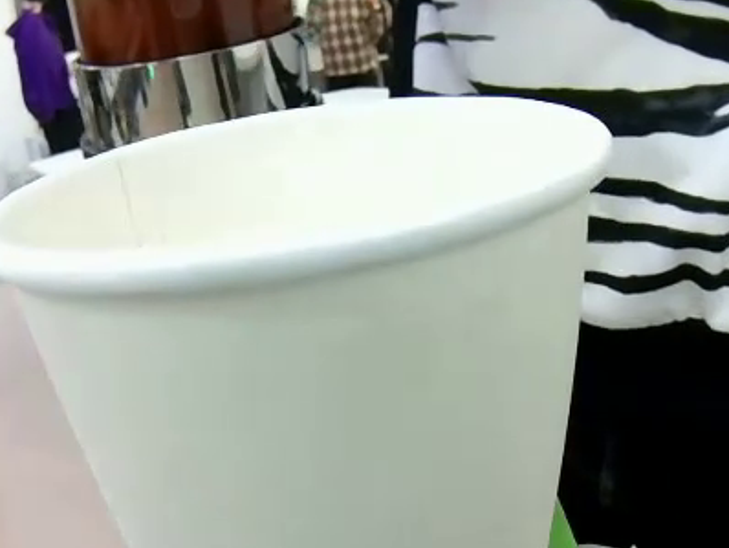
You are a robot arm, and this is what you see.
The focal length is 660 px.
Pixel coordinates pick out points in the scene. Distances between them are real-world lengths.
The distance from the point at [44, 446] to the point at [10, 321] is 27 cm.
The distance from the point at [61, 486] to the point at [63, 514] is 3 cm.
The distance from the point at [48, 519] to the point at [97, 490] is 3 cm.
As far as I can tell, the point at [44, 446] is 38 cm from the camera.
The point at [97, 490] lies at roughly 34 cm from the camera.
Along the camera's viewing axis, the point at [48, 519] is 31 cm out.
